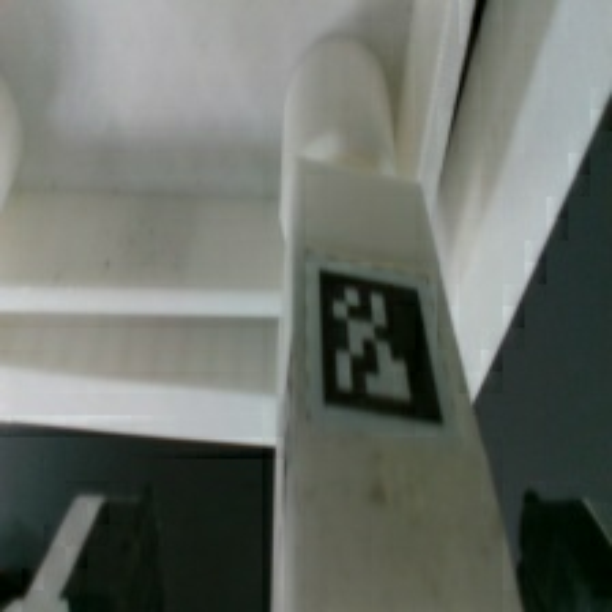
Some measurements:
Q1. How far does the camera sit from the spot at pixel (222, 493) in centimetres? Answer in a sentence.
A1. The distance from the camera to the spot at pixel (222, 493) is 25.2 cm.

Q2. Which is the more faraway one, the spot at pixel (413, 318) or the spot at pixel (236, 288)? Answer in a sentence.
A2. Given the spot at pixel (413, 318) and the spot at pixel (236, 288), the farther one from the lens is the spot at pixel (236, 288).

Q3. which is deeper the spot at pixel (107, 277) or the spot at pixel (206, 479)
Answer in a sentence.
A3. Comparing how far the spot at pixel (107, 277) and the spot at pixel (206, 479) are from the camera, the farther is the spot at pixel (206, 479).

